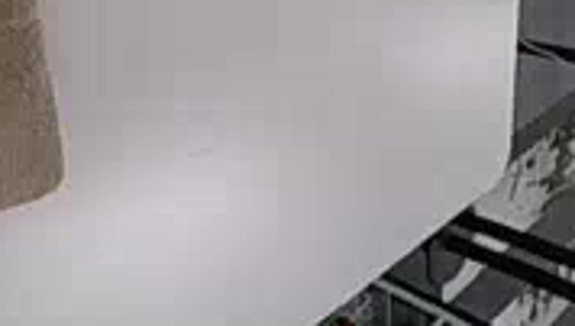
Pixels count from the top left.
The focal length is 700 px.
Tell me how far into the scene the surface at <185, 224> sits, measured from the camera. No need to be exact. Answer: Estimated at 0.47 meters.
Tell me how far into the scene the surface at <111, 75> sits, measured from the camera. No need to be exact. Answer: Estimated at 0.39 meters.
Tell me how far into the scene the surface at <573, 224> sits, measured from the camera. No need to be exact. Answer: Estimated at 3.65 meters.
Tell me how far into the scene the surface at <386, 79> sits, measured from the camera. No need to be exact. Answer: Estimated at 0.59 meters.
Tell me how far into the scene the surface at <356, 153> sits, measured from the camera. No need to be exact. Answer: Estimated at 0.59 meters.
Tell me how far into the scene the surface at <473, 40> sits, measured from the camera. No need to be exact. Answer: Estimated at 0.68 meters.
